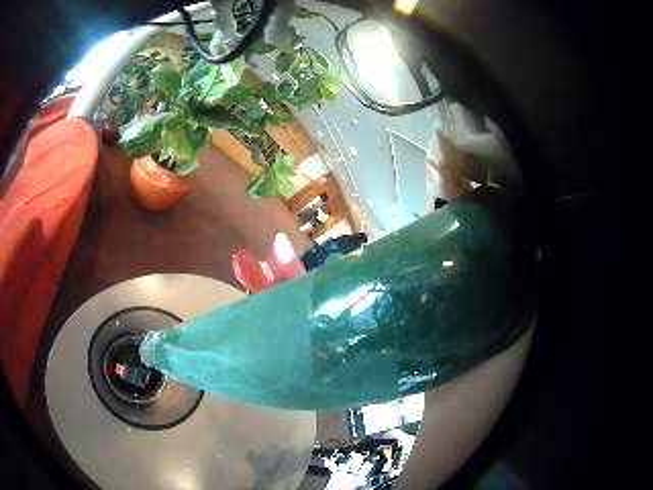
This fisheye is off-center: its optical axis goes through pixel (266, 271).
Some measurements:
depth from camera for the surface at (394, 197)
9.1 ft
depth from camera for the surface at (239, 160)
15.1 ft
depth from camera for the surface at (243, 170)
15.9 ft
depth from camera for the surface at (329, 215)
20.4 ft
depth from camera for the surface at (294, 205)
21.0 ft
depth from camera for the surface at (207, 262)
5.3 ft
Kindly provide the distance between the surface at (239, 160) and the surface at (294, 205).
9.9 ft
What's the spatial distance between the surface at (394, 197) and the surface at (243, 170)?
15.8 ft
